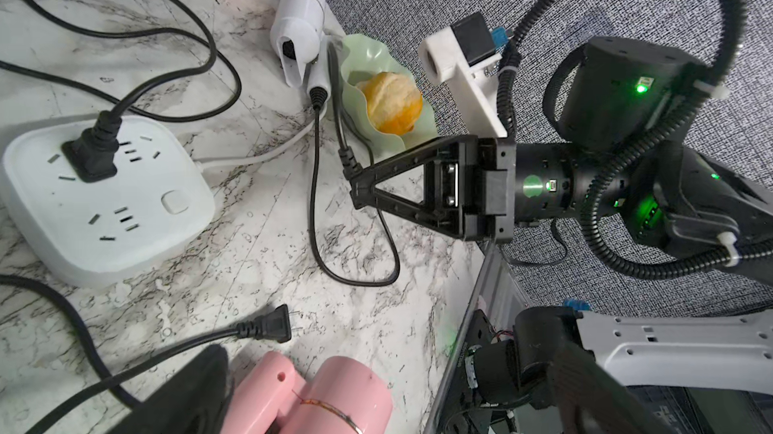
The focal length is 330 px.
How far ahead of the fingertips is the white power strip seen at (x=105, y=229), measured along the gripper's pointing direction? Use a full sentence.
The remaining forward travel before the fingers are even with the white power strip seen at (x=105, y=229) is 10.2 centimeters.

How far ahead of the fingertips is the black plug seen at (x=89, y=152), measured along the gripper's pointing direction? Use a full sentence.
The remaining forward travel before the fingers are even with the black plug seen at (x=89, y=152) is 11.8 centimeters.

How far do I need to slide sideways to line up with the white power strip seen at (x=105, y=229)? Use a full sentence.
The left/right displacement of the white power strip seen at (x=105, y=229) relative to the tool tip is 16.9 centimeters left.

Seen from my wrist camera, is the black plug seen at (x=89, y=152) above or below my line, and how far? Use a full sentence.
To line the gripper up with the black plug seen at (x=89, y=152) in its own frame, it must move 0.9 centimeters up.

Should the end effector go left or right so it's aligned with the black plug seen at (x=89, y=152)? Use a full sentence.
In this image, the black plug seen at (x=89, y=152) sits on the gripper's left.

